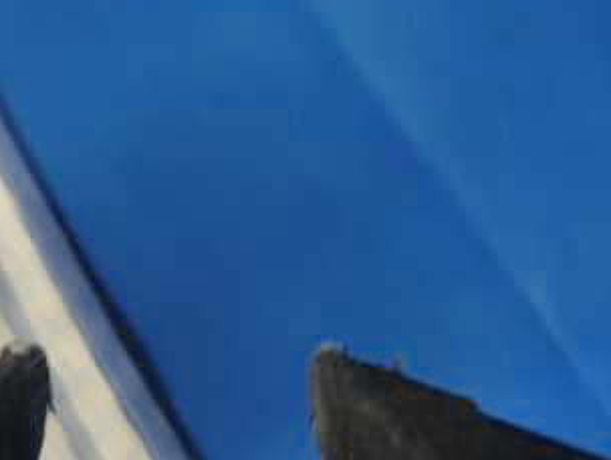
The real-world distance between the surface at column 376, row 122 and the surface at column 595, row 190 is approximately 1.9 inches.
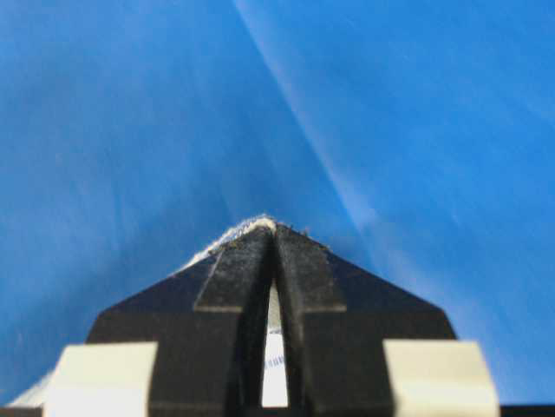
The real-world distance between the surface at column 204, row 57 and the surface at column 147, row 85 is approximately 1.1 inches.
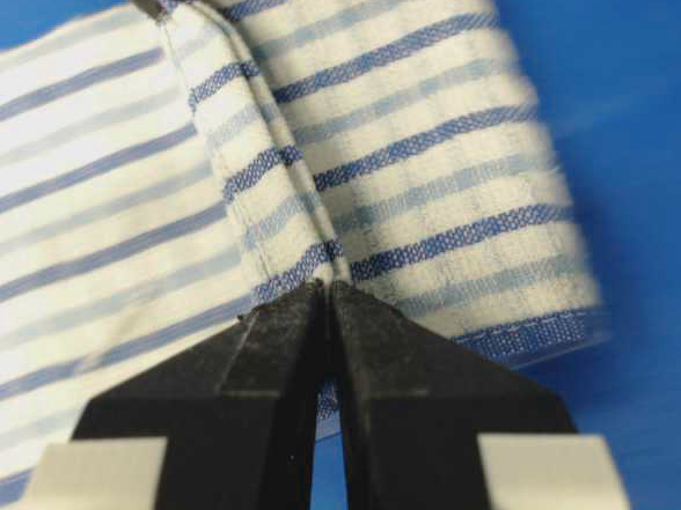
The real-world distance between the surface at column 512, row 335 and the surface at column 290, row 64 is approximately 3.5 inches.
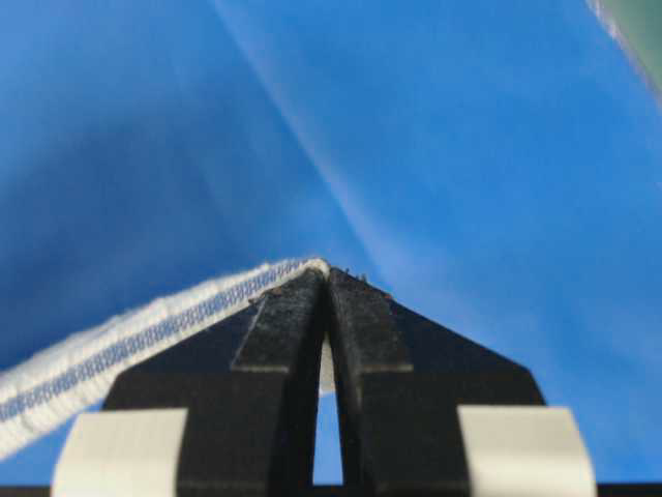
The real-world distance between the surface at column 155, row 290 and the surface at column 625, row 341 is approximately 8.5 inches.
